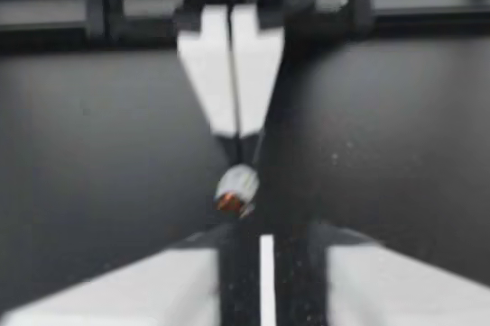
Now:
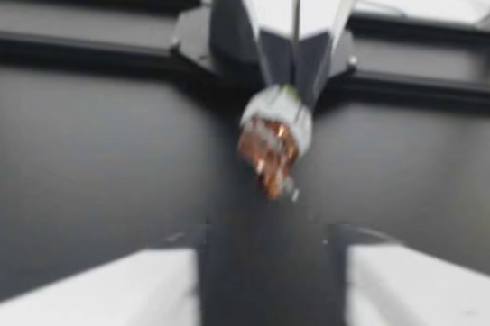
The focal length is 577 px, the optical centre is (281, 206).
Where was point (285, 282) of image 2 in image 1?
[307, 194]
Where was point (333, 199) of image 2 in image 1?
[342, 124]
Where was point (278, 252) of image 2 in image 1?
[298, 172]
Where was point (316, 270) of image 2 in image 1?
[332, 182]
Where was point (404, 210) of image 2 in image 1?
[406, 124]
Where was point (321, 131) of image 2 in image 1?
[326, 69]
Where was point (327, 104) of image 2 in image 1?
[329, 46]
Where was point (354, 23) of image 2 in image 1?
out of view
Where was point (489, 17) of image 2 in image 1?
out of view
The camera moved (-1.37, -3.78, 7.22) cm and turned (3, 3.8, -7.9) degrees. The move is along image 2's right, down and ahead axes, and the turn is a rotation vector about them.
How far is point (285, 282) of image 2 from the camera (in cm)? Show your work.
In image 1: (307, 194)
Lens distortion: small
With the camera's turn undone = (307, 194) rotated by (-3, -3.8, 7.9) degrees = (268, 225)
Disparity in y = 225 - 282 = -57 px
Pixels from centre = 225 - 206 = 19 px
Depth = (focal length * move down - pixels from centre * move ahead) / disparity = (577 * (-3.78) - 19 * 7.22) / (-57) = (-2181.06 - 137.18) / (-57) = -2318.24 / (-57) = 40.7 cm
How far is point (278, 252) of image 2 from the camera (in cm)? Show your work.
In image 1: (298, 172)
Lens distortion: small
With the camera's turn undone = (298, 172) rotated by (-3, -3.8, 7.9) degrees = (262, 202)
Disparity in y = 202 - 252 = -50 px
Pixels from centre = 202 - 206 = -4 px
Depth = (focal length * move down - pixels from centre * move ahead) / disparity = (577 * (-3.78) - (-4) * 7.22) / (-50) = (-2181.06 - (-28.88)) / (-50) = -2152.18 / (-50) = 43.0 cm
